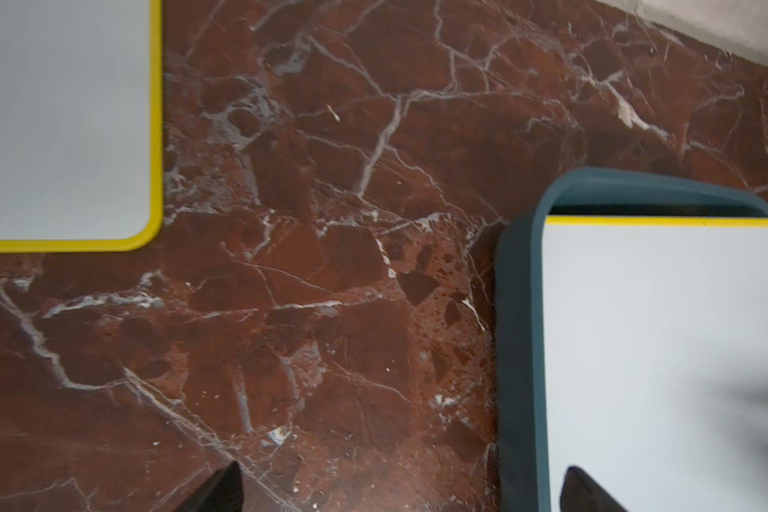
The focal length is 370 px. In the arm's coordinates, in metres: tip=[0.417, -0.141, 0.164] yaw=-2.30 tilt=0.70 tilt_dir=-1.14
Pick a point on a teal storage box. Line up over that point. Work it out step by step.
Teal storage box: at (520, 379)
Where the gripper would land: (321, 400)
Error right in the image ~ 0.111 m
Error up in the image ~ 0.014 m
Image right, in the arm's axes = (cos(yaw), sin(yaw)) = (cos(-2.30), sin(-2.30)) = (-0.666, -0.746)
Image up, in the arm's axes = (-sin(yaw), cos(yaw)) = (0.746, -0.666)
Move = error right * image right + error up * image up = 0.111 * (-0.666, -0.746) + 0.014 * (0.746, -0.666) = (-0.063, -0.092) m
Target = tip + move = (0.417, -0.141) + (-0.063, -0.092) = (0.354, -0.233) m
Length of the move = sqrt((-0.063)**2 + (-0.092)**2) = 0.112 m
Already lined up (within 0.02 m)? 0.112 >= 0.02, so no
